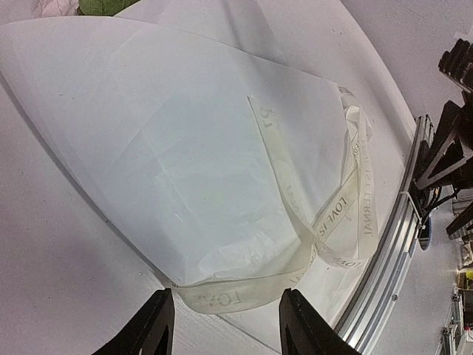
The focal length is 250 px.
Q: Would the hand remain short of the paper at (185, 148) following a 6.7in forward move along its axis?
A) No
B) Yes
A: A
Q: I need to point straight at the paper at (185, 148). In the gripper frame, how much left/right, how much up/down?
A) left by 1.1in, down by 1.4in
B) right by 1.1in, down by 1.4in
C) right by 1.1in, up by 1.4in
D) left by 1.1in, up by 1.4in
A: D
